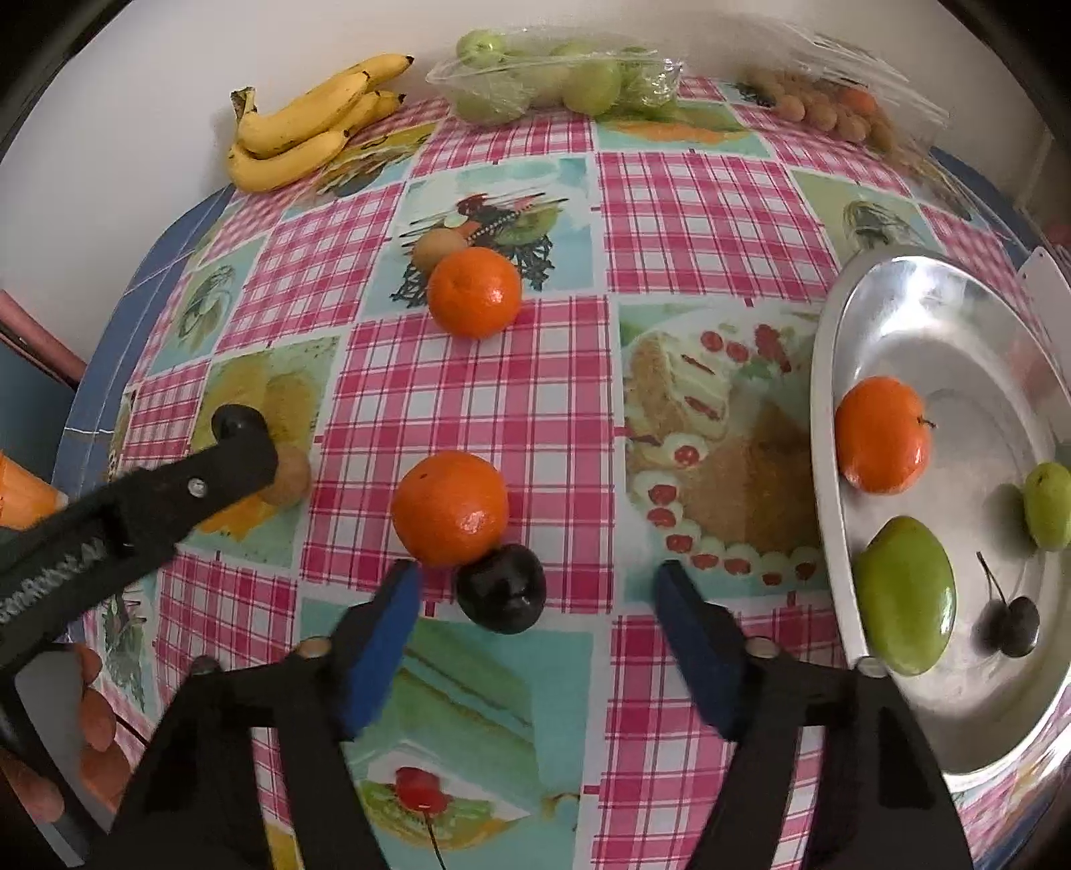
Hey, how wide's the orange at 452,506 (mm)? No need to be exact. Answer in a sentence. Answer: The breadth of the orange at 452,506 is about 36 mm.
